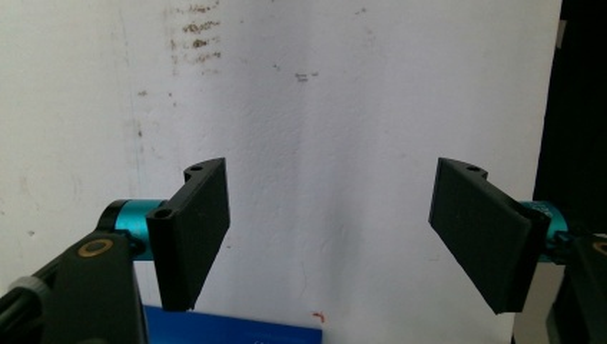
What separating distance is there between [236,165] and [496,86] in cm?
19.0

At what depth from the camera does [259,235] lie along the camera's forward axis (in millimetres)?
245

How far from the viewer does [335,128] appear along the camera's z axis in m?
0.224

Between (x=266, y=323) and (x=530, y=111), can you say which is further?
(x=266, y=323)

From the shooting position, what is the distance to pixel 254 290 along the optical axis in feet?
0.834

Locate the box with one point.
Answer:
(234, 331)

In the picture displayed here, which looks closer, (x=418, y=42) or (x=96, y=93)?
(x=418, y=42)

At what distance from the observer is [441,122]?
0.700 feet

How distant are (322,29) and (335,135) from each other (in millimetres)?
74

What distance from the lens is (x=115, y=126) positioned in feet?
0.815

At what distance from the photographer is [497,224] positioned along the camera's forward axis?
78 millimetres

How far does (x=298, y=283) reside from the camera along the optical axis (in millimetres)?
247

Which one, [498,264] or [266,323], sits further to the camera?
[266,323]

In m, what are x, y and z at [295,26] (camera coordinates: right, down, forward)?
(-0.005, -0.101, 0.216)

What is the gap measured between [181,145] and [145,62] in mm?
68

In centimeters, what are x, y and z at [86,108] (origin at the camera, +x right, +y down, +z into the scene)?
(-17.5, -5.1, 24.9)

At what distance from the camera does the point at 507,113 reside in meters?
0.207

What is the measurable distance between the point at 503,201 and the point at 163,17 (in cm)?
24.7
